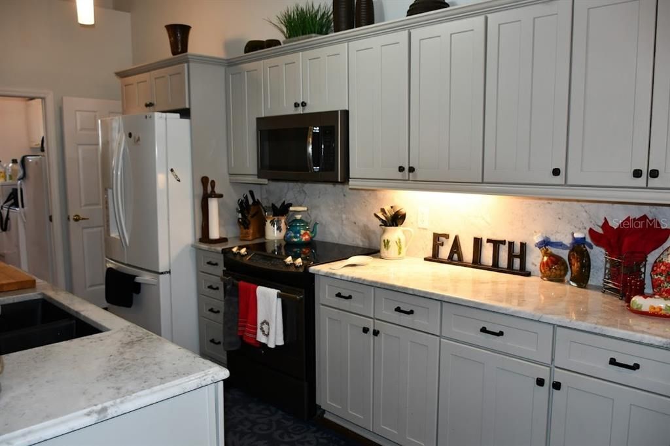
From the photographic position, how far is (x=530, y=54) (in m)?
2.32

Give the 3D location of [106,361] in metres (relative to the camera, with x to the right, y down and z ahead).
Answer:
(-0.63, 0.38, 1.50)

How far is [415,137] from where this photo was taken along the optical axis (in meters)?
2.78

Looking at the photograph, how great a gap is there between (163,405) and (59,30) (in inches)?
185

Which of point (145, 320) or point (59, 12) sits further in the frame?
point (59, 12)

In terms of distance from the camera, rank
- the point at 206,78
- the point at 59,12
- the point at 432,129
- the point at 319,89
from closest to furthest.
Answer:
the point at 432,129 → the point at 319,89 → the point at 206,78 → the point at 59,12

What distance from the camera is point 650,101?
203 cm

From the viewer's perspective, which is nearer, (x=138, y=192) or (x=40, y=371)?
(x=40, y=371)

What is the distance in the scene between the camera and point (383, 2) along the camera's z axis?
3311mm

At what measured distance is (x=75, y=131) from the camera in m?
5.00

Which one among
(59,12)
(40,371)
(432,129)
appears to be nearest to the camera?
(40,371)

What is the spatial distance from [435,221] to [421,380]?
0.98 meters

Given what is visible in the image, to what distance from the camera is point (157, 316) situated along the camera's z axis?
147 inches

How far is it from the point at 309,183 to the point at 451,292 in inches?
68.7

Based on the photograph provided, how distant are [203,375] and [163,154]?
247cm

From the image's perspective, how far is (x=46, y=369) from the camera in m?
1.45

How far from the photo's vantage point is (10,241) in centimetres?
676

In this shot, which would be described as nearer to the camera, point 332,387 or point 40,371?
point 40,371

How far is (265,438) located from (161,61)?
269cm

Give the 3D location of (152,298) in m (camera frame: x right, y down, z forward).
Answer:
(-1.26, 0.52, 3.76)

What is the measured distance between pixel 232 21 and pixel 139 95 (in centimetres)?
93

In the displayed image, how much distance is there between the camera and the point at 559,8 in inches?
87.4

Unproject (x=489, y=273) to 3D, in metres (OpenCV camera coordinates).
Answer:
(0.79, 0.26, 2.80)
